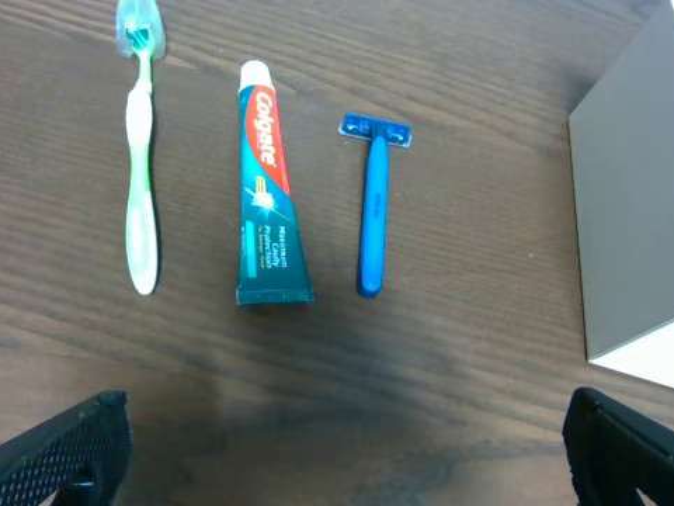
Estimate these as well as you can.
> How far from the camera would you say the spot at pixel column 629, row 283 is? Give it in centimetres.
21.0 centimetres
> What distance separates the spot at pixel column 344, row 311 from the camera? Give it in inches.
8.4 inches
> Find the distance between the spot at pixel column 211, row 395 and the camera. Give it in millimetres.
182 millimetres
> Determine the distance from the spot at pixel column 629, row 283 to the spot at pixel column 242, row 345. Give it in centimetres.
17.9 centimetres
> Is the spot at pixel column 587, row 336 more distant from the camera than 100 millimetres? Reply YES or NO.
YES
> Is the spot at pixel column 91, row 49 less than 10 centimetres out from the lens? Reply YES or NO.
NO
